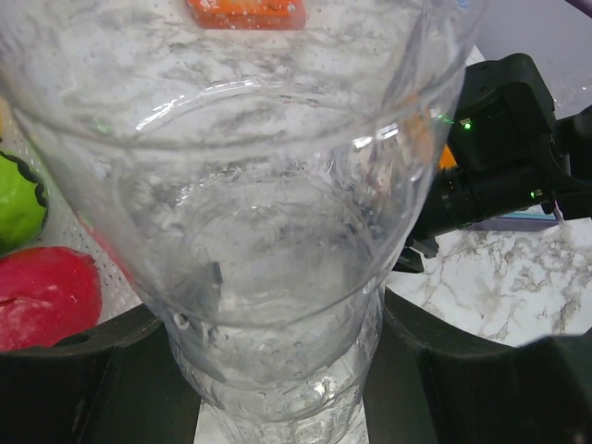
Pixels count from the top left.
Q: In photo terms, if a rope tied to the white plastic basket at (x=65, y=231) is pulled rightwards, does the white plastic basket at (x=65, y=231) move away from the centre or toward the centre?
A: toward the centre
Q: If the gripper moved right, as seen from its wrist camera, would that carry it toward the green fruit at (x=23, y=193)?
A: no
